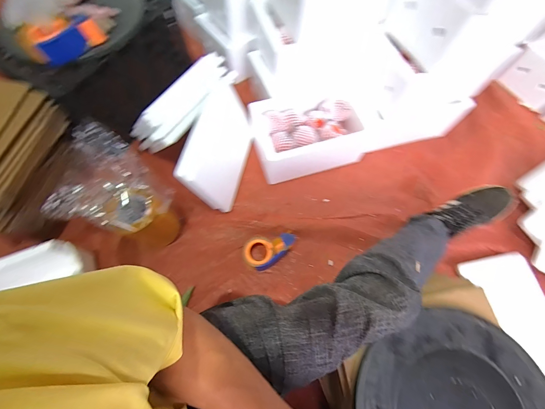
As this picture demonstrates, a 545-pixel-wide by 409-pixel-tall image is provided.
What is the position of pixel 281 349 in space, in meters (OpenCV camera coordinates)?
(0.012, 0.204, 0.365)

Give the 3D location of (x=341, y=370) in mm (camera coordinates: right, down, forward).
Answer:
(143, 343, 536)

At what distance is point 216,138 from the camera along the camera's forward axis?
0.809 metres

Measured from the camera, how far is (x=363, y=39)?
0.760m

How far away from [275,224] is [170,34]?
761mm

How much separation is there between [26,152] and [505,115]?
64.91 inches

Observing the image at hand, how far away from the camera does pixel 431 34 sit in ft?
1.998

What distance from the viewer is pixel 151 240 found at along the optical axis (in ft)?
2.648

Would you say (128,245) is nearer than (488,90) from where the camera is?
Yes

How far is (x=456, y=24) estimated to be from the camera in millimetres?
555

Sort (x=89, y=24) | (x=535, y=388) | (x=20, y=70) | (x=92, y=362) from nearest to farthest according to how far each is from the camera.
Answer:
(x=92, y=362), (x=535, y=388), (x=89, y=24), (x=20, y=70)

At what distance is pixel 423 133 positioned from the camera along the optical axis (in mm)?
930

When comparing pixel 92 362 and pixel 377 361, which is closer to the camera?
pixel 92 362

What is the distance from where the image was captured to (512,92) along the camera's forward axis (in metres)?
1.058

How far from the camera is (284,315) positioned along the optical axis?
39.5 centimetres

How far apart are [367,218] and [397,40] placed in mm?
507

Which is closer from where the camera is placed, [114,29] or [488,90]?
[114,29]

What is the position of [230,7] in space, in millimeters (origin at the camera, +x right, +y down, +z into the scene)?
(-132, -627, 828)

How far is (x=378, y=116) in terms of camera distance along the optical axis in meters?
0.807

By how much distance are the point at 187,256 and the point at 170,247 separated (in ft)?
0.200

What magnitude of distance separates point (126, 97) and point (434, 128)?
1.066 m

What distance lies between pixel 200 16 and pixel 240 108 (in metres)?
0.447

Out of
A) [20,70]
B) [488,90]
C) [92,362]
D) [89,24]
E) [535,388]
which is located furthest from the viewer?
[488,90]
